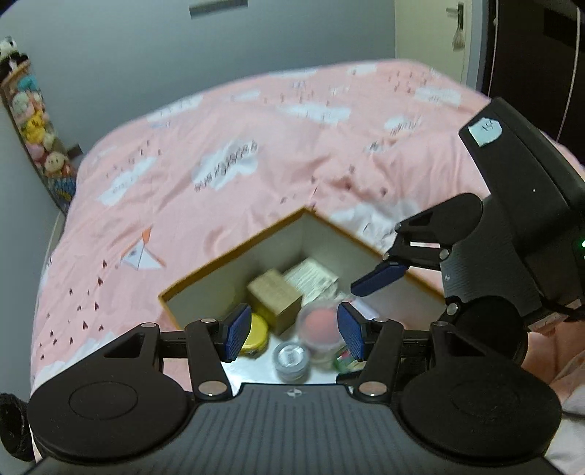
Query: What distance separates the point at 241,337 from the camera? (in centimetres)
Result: Roughly 11.9 centimetres from the viewpoint.
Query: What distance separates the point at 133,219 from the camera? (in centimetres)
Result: Roughly 51.6 centimetres from the viewpoint.
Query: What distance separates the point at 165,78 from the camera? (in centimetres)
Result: Roughly 149.7 centimetres from the viewpoint.
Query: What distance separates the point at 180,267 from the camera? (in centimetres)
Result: Roughly 38.8 centimetres from the viewpoint.
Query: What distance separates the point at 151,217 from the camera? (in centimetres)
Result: Roughly 52.4 centimetres from the viewpoint.
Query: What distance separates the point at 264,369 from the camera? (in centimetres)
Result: Roughly 30.9 centimetres from the viewpoint.
